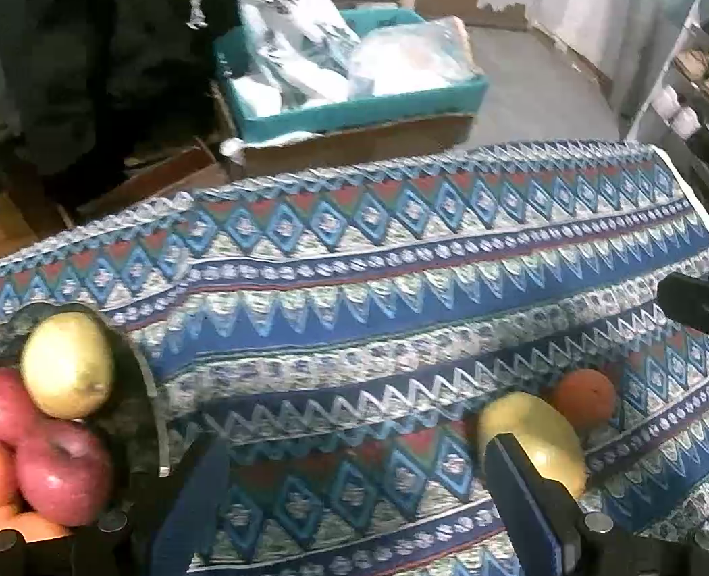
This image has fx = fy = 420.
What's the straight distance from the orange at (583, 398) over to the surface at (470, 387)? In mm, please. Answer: 83
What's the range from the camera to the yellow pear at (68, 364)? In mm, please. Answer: 204
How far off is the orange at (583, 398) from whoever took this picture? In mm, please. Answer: 243
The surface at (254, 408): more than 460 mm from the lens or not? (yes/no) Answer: no
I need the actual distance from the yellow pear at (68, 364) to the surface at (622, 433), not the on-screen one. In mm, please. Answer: 396
